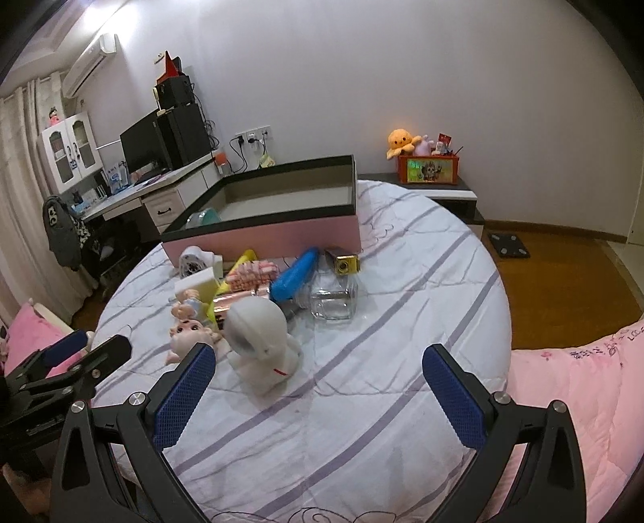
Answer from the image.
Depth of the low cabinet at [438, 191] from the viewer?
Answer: I'd estimate 41.5 inches.
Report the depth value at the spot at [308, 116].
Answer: 47.5 inches from the camera.
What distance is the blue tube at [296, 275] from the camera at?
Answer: Looks like 8.4 inches.
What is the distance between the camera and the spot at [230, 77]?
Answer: The depth is 42.2 inches.
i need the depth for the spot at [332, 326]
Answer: Maybe 8.1 inches.
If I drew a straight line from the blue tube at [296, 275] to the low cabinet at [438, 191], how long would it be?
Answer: Around 44.0 inches.
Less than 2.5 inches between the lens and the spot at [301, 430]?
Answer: nope
